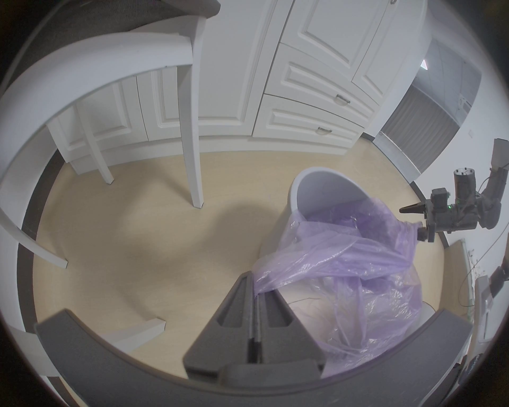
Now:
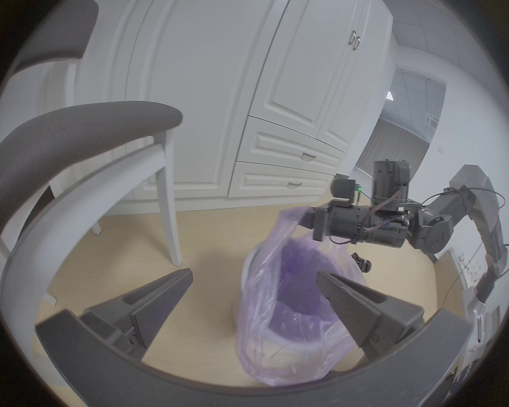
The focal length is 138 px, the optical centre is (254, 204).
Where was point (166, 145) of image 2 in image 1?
[195, 41]
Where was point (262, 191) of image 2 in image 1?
[290, 133]
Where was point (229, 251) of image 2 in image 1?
[255, 193]
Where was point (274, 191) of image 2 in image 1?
[302, 135]
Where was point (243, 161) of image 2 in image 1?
[271, 94]
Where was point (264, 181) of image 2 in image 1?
[294, 121]
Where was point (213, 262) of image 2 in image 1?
[238, 204]
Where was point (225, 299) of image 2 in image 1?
[251, 244]
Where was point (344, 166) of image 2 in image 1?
[372, 125]
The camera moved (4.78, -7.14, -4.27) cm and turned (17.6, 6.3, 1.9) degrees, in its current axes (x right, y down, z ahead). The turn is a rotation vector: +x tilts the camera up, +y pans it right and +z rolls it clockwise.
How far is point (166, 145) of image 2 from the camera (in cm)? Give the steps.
Same point in image 1: (195, 41)
Lens distortion: too large to triangulate
Depth ≈ 18.8 cm
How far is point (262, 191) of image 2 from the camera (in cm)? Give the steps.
Same point in image 1: (290, 133)
Lens distortion: too large to triangulate
Depth ≈ 72.2 cm
